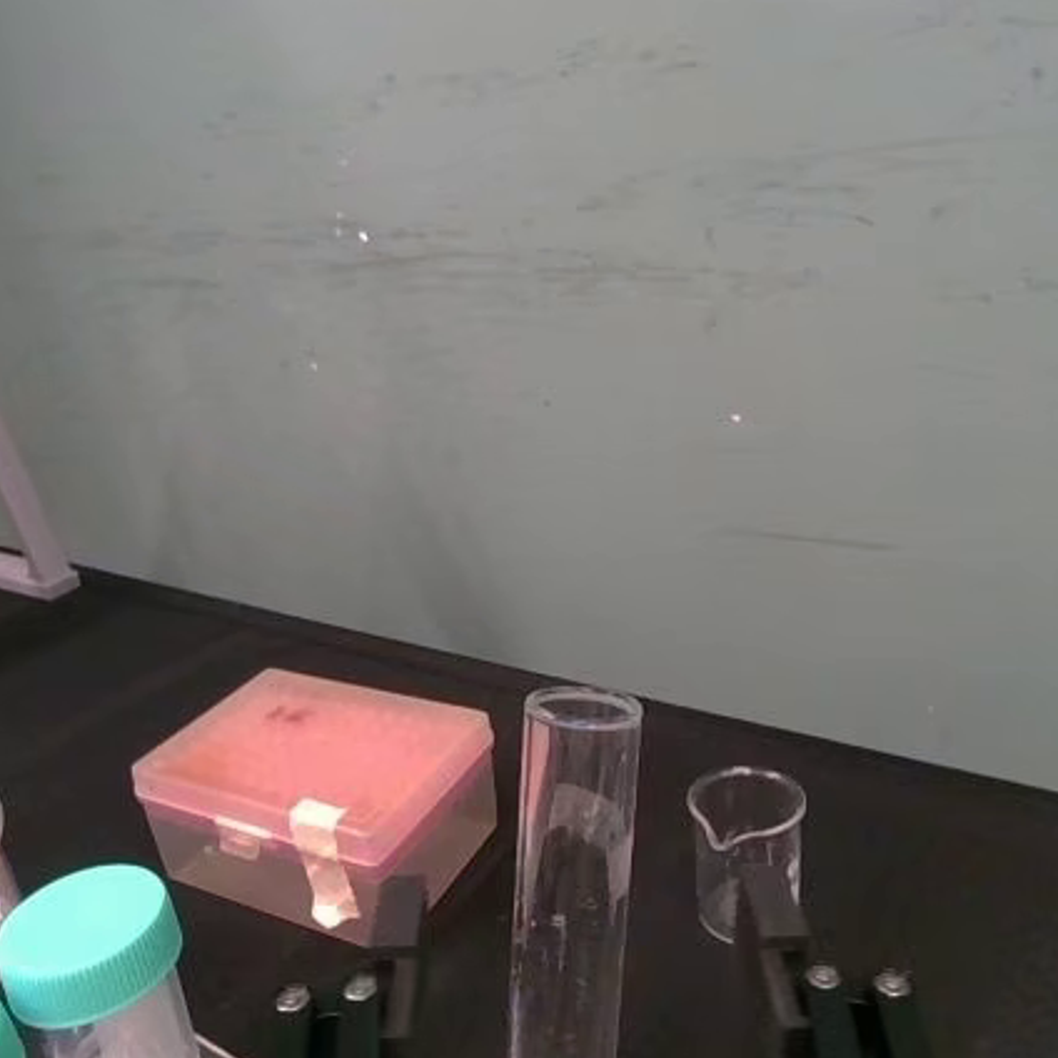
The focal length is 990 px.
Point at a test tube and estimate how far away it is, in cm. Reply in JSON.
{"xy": [86, 951], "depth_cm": 19.4}
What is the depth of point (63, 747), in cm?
50.0
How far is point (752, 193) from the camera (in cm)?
64.1
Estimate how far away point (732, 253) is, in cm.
66.4
